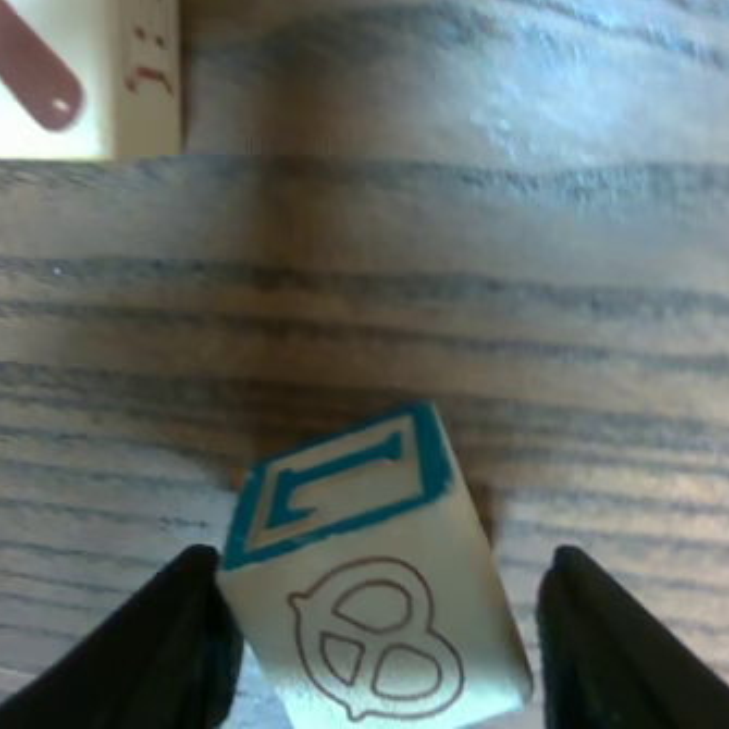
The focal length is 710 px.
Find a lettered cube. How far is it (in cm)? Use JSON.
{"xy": [357, 577], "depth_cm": 8.1}
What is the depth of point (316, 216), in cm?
9.9
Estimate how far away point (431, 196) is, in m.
0.098
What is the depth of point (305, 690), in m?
0.084
